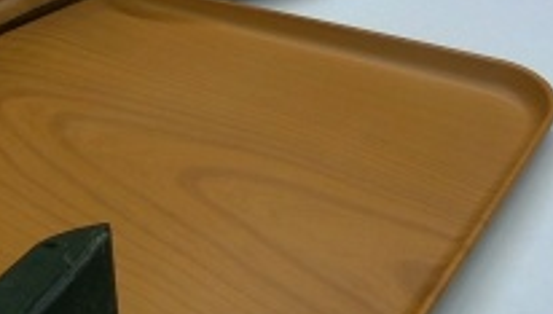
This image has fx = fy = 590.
What's the depth of pixel (347, 226) in this frame?

0.207m.

Between pixel (197, 248) and pixel (347, 226), how far is it?

0.054m.

How far off is pixel (197, 248) from whoever took this picture?

0.207m.

